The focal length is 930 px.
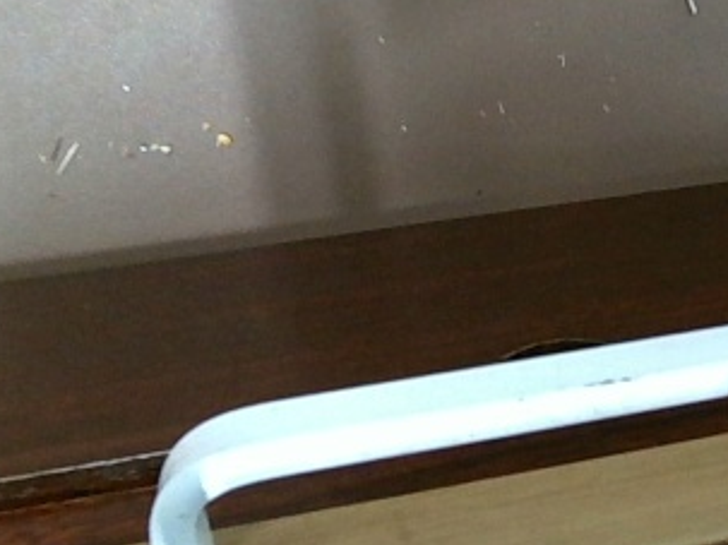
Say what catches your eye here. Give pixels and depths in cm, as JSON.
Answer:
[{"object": "white bar handle", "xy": [580, 402], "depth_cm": 14.7}, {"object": "pale wooden backing strip", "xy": [697, 505], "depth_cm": 15.7}]

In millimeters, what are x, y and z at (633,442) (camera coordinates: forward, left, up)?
(176, -53, -33)

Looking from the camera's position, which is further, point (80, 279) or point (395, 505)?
point (80, 279)

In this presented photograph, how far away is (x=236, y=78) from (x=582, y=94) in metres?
0.106

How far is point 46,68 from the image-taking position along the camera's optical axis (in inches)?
10.94

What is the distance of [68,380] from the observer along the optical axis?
0.238 m

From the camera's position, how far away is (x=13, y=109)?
0.926ft

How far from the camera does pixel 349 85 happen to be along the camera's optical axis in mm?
285

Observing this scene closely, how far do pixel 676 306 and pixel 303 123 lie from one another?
0.126 meters

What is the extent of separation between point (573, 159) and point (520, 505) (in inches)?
6.29

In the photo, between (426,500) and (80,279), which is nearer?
(426,500)

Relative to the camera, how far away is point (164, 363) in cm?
23.8

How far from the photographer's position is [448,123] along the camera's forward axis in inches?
11.47

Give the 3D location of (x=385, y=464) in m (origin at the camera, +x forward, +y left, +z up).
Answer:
(0.184, -0.005, -0.038)

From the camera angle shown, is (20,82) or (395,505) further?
(20,82)

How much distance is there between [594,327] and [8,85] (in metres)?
0.177

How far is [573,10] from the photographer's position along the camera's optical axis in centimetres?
27.8

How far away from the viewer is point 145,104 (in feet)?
0.930
